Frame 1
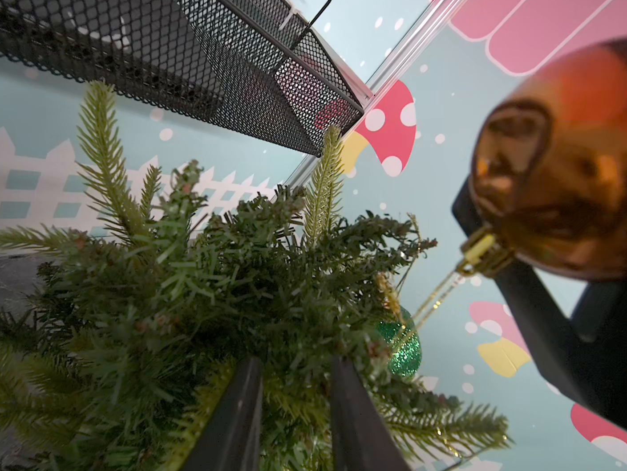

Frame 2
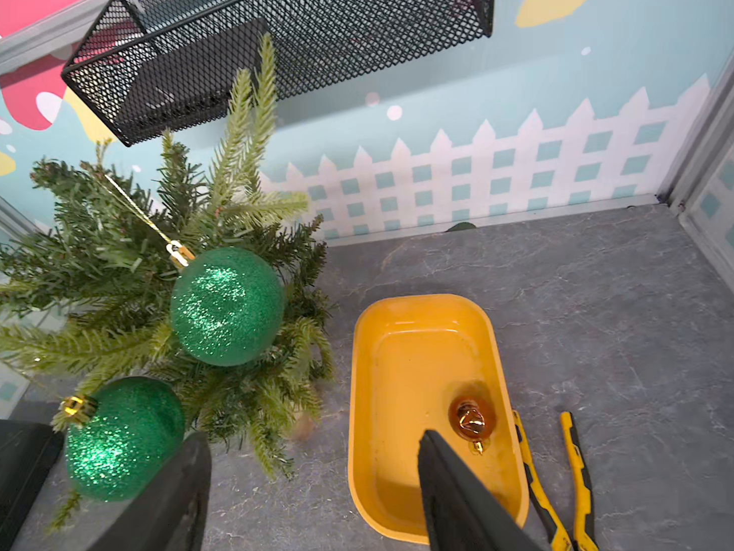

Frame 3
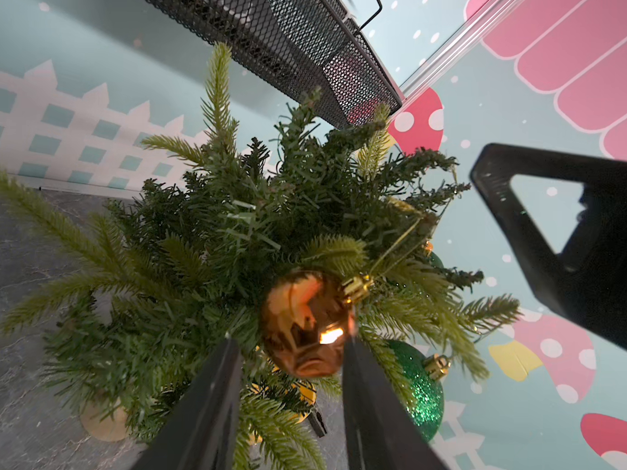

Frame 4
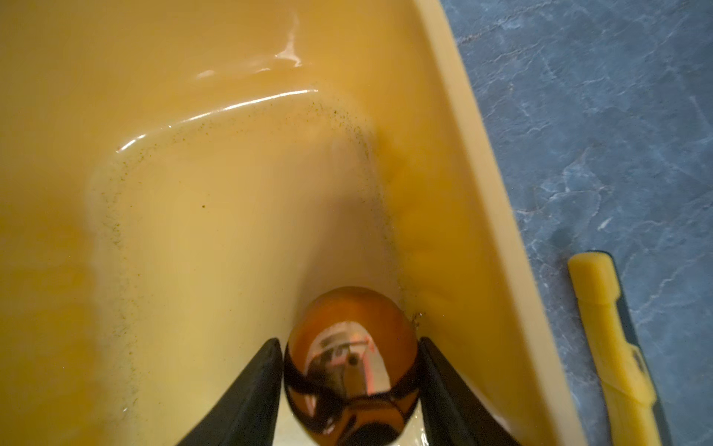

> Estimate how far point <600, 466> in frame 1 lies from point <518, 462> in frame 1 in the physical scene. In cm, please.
~12 cm
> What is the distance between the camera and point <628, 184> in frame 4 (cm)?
Roughly 12 cm.
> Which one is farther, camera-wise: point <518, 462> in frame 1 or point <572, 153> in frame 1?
Point <518, 462> in frame 1.
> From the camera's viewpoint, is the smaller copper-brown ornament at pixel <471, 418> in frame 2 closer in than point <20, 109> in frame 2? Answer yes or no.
Yes
